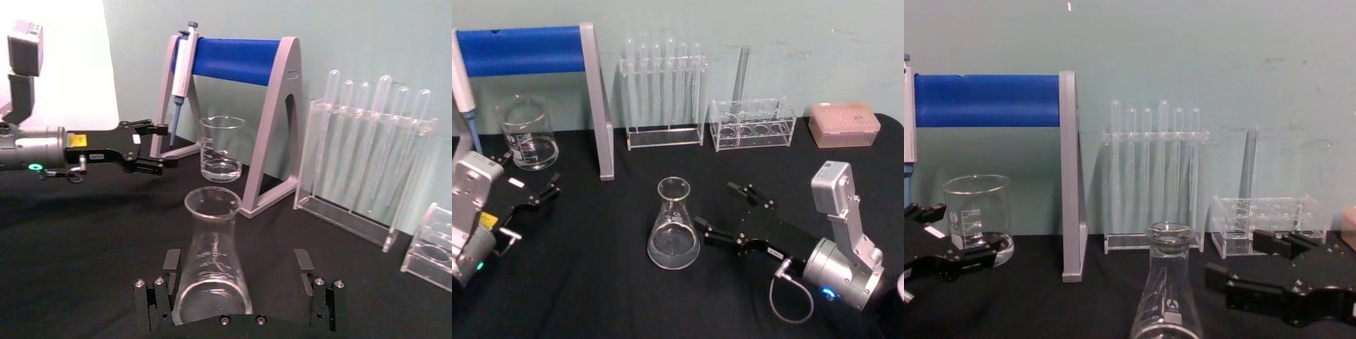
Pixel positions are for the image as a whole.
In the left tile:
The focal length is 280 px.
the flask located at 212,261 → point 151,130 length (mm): 275
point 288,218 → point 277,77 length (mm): 224
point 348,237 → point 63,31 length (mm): 1028
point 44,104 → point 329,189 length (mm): 946
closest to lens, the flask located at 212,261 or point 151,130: flask located at 212,261
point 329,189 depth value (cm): 51.6
